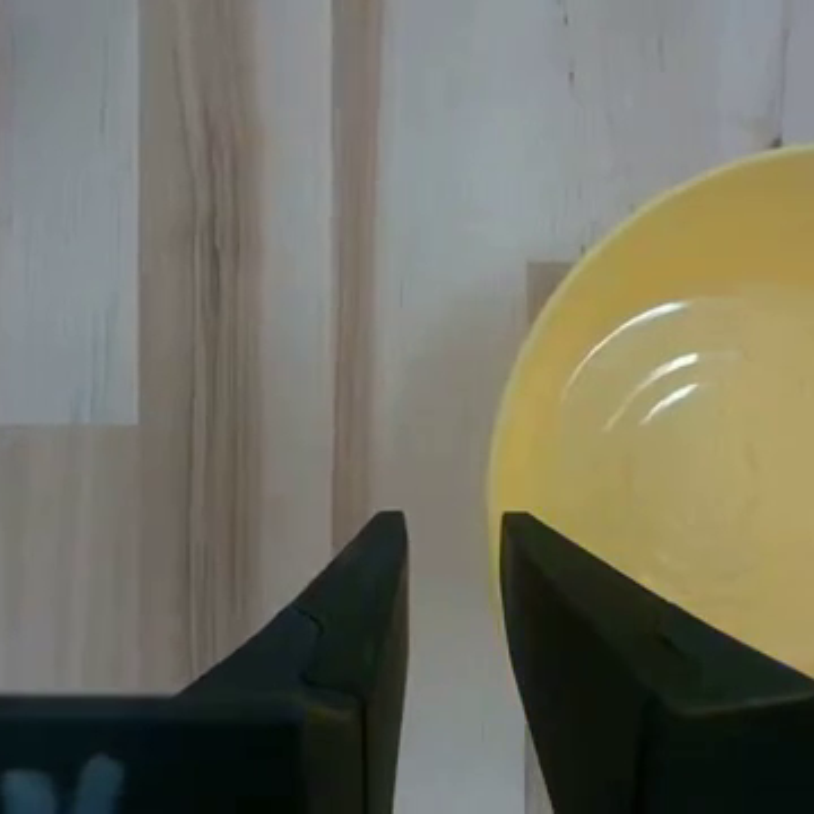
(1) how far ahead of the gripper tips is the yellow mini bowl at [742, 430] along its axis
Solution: ~0.055 m
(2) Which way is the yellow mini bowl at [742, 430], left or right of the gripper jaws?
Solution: Right
